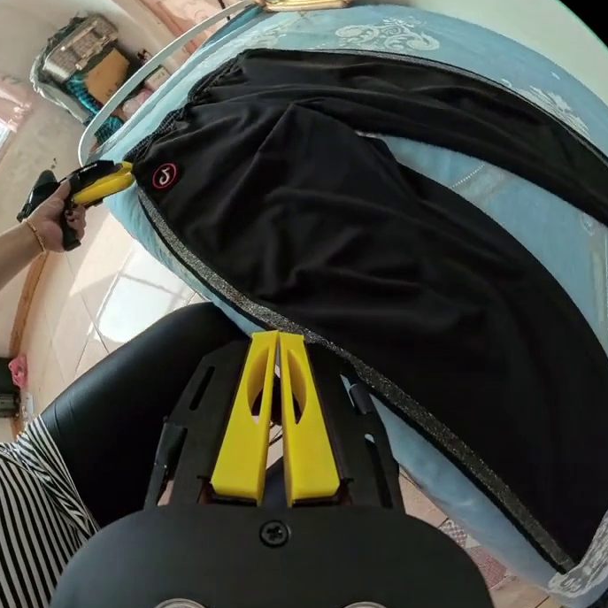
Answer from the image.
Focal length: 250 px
range to the spot at (380, 296): 14.5cm
range to the spot at (463, 493): 10.2cm
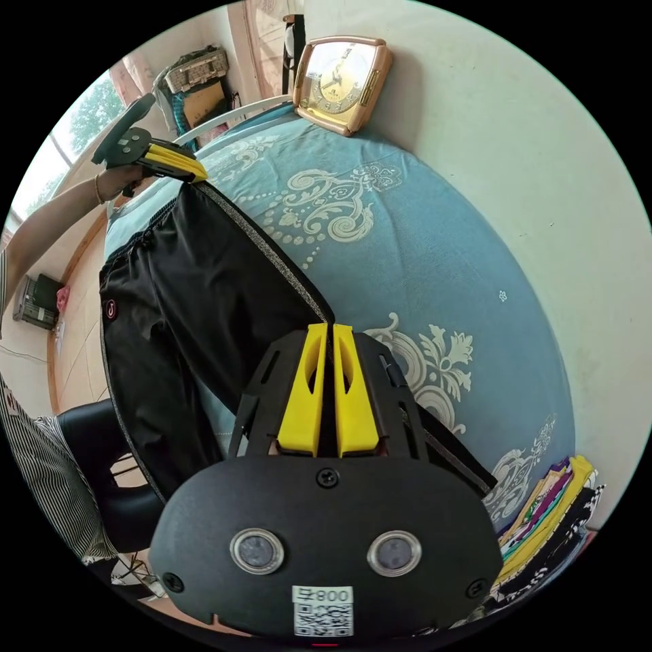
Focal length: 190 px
range to the spot at (458, 322): 32.1cm
range to the spot at (291, 173): 40.6cm
